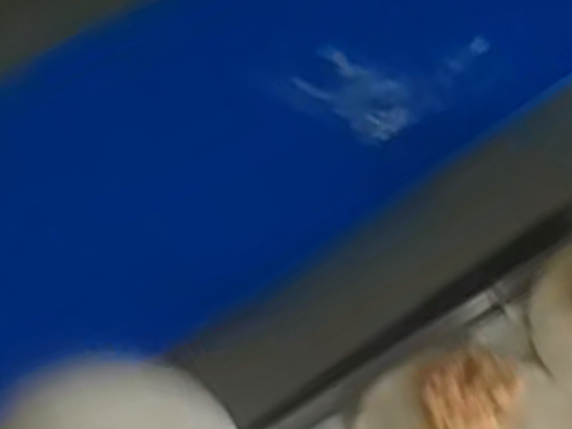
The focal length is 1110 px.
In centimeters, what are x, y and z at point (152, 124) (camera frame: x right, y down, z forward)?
(-7.6, -5.2, 64.2)

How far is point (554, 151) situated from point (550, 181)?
0.017 meters

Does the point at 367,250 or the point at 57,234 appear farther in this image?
the point at 57,234

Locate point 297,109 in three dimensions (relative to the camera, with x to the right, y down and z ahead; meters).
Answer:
(0.007, -0.059, 0.626)

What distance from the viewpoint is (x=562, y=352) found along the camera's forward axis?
51.2cm

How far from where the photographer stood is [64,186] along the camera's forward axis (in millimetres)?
652

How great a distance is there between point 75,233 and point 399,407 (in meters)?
0.253

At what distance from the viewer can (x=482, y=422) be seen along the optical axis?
0.480m

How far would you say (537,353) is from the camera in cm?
51.8

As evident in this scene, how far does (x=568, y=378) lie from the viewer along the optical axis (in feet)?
1.663

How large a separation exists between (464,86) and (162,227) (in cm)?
19.8

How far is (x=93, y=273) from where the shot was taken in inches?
26.62

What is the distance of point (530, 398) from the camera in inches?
19.80

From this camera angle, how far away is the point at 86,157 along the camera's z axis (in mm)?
637

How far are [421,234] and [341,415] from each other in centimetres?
11.8

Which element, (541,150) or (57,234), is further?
(57,234)

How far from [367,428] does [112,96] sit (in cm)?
25.0

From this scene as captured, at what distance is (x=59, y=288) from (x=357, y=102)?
0.218m

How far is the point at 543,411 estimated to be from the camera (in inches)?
19.79

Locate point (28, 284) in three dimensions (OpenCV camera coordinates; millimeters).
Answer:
(-154, 42, 681)
